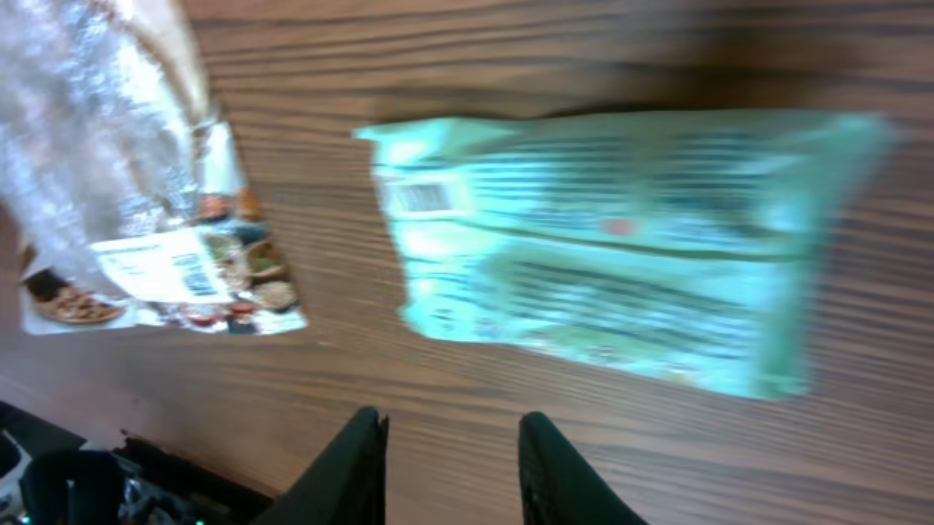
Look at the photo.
Prompt: Suppose a person claims the teal packet at [607, 235] is closer to the lens than the white barcode sticker at [161, 264]. Is that person right or wrong?
Response: Right

Prompt: If the image were rotated a full 360 degrees, which side would the white barcode sticker at [161, 264] be on, left or right?
Response: Left

Prompt: Scanning the image right to left, which of the white barcode sticker at [161, 264] or the teal packet at [607, 235] would the arm reach last?
Response: The white barcode sticker

